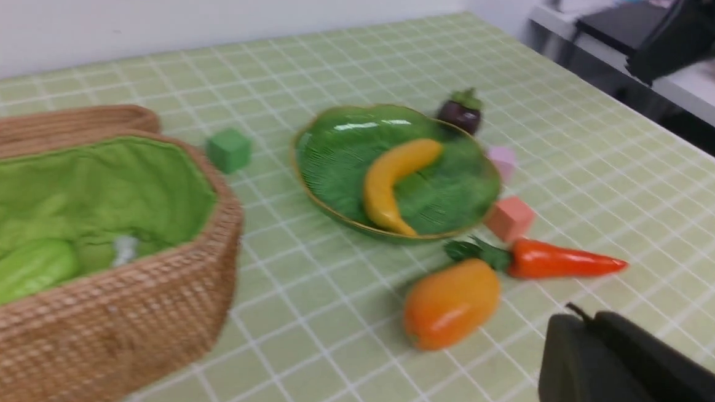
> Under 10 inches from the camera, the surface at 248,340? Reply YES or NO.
NO.
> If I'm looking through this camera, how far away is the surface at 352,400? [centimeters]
About 45.4 centimeters.
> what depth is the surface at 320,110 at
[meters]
About 0.798 meters.
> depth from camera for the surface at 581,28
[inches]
About 46.5 inches.
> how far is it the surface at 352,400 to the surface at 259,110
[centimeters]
About 44.4 centimeters.
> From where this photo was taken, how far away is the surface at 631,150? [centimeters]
About 87.3 centimeters.
